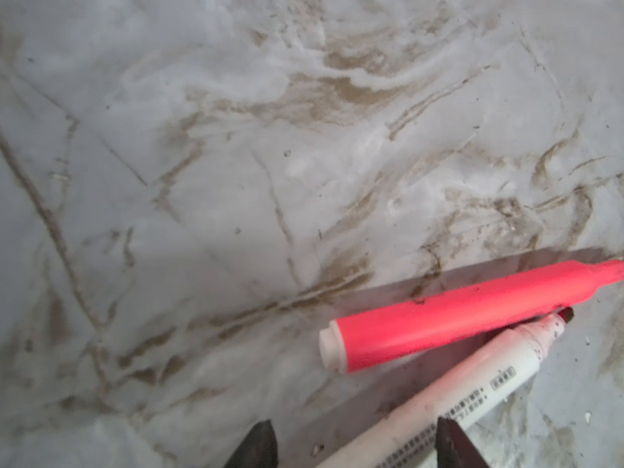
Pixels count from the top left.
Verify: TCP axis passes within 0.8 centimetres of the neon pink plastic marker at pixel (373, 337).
No.
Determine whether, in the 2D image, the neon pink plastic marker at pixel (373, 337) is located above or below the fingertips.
Above.
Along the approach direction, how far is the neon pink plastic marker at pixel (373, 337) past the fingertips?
~0.019 metres.
